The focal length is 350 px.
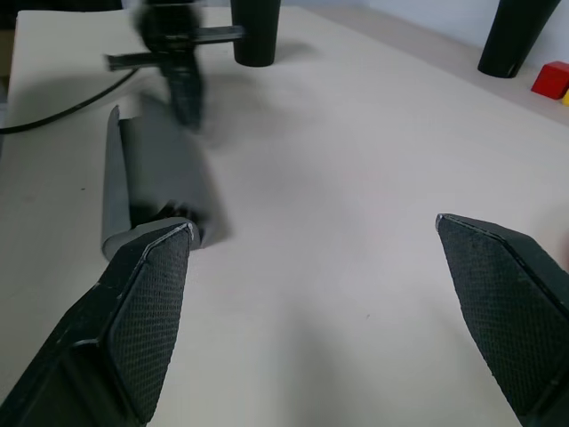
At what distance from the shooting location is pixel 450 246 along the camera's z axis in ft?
0.310

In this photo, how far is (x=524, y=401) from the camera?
0.213 ft

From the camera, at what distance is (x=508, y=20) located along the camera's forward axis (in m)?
0.505

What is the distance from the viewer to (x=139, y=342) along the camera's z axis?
0.065 m

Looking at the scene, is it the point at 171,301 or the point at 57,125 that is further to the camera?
the point at 57,125

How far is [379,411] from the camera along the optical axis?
15.4 centimetres

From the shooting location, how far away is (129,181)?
0.243 m

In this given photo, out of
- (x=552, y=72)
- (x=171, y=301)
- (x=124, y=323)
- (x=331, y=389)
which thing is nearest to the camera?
(x=124, y=323)

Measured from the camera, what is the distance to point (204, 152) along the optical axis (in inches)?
12.65

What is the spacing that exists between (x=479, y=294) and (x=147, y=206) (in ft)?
0.646

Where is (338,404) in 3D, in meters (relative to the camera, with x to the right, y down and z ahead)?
(0.026, 0.089, 0.158)

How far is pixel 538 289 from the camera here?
0.204 ft

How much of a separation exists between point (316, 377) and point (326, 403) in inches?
0.50

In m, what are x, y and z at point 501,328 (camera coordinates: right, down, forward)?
(0.046, 0.025, 0.072)

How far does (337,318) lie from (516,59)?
0.552 m

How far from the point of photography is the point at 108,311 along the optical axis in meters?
0.059

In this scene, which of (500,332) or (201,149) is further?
(201,149)

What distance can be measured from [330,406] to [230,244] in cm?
11.8

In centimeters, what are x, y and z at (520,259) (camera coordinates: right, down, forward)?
(4.7, 1.0, 6.8)

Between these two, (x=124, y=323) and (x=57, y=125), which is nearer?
(x=124, y=323)

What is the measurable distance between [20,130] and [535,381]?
409 millimetres

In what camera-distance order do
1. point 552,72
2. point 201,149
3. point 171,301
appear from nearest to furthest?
point 171,301 → point 201,149 → point 552,72

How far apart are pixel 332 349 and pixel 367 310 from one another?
32mm
